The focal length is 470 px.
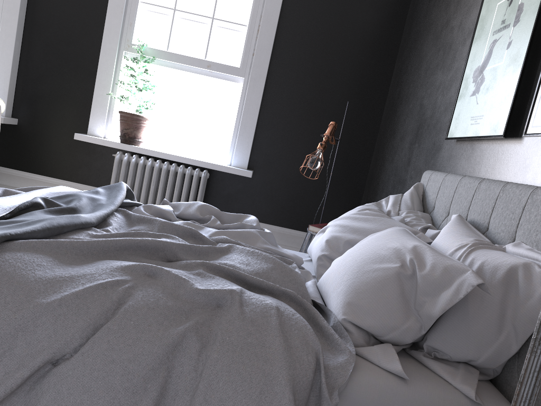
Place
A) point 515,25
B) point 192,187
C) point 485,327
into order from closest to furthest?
point 485,327, point 515,25, point 192,187

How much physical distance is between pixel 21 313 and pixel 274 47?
4.50m

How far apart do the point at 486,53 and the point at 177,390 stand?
100 inches

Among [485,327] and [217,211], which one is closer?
[485,327]

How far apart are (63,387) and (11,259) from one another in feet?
1.63

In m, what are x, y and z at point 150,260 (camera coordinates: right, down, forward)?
(-0.49, 0.20, 1.92)

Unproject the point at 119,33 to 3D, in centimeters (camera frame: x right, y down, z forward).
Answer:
(-165, -196, 512)

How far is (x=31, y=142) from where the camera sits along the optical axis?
17.8ft

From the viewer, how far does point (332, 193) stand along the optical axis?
551 cm

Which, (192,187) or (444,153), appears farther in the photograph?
(192,187)

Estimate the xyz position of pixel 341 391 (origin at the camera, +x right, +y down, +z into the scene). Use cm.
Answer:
(22, 56, 146)

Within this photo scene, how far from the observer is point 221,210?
554cm

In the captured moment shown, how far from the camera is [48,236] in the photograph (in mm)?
1855

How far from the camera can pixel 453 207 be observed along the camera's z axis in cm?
247

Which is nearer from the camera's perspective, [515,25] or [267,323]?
[267,323]

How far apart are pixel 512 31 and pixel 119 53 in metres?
4.10

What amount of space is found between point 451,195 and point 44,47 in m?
4.81

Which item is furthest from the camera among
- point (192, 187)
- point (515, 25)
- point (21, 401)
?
point (192, 187)

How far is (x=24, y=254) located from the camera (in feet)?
5.35

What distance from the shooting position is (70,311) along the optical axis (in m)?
1.45

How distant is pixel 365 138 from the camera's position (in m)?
5.42

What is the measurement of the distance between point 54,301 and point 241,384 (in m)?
0.63

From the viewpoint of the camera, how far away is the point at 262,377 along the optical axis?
1392 millimetres
